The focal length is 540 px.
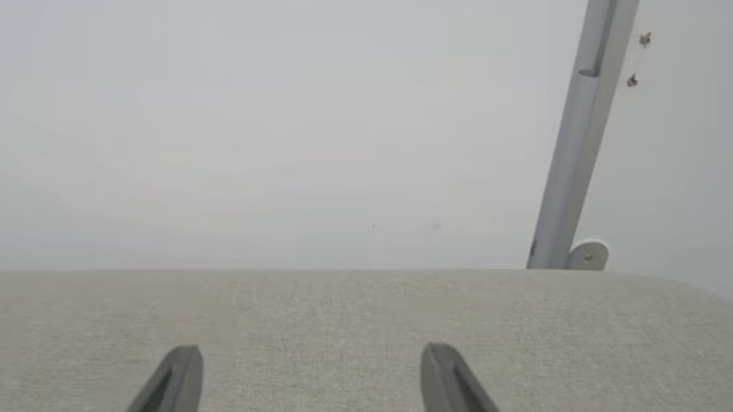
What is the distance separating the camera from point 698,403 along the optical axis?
322 mm

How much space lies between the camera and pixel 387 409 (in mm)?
295

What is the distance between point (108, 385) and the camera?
29.5cm

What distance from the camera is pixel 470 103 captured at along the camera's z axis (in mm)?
539

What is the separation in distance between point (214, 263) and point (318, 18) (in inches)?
11.02

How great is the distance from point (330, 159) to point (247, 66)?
0.119 metres

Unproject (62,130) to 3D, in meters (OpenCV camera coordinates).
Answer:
(-0.301, -0.076, 0.520)

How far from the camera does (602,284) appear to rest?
43.7cm

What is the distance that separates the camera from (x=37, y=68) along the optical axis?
492 mm

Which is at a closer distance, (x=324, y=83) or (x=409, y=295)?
(x=409, y=295)

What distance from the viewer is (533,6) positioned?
50.4cm

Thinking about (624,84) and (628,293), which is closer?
(628,293)

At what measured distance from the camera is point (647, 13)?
0.583m

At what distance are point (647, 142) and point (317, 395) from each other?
1.670 ft

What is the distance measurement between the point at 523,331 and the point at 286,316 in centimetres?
15.7

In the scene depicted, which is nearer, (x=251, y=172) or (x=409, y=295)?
(x=409, y=295)

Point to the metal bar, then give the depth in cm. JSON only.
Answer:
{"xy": [591, 95], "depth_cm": 60.8}

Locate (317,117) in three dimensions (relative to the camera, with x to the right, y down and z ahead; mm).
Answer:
(-48, -84, 534)
